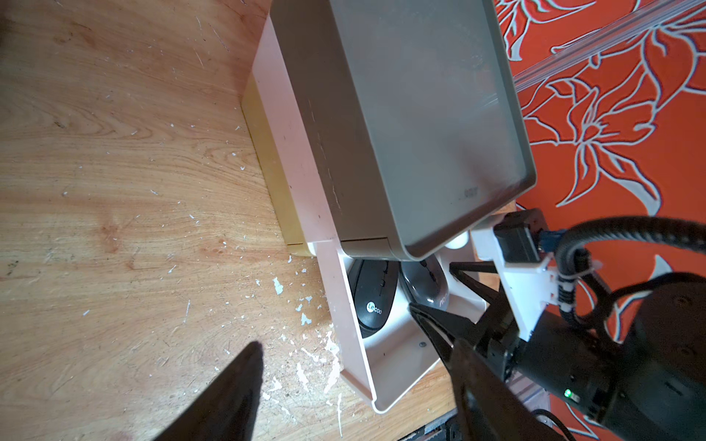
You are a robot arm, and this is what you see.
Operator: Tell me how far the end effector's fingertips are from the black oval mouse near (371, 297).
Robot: 194 mm
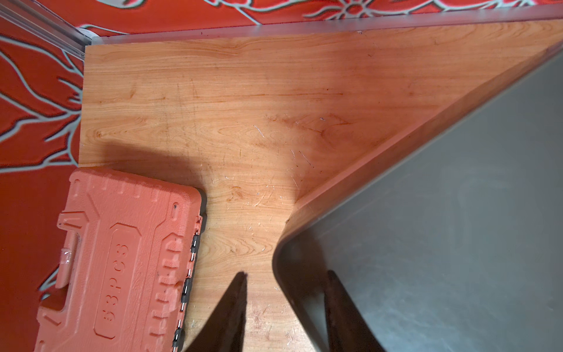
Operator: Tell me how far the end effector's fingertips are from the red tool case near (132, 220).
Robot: 272 mm
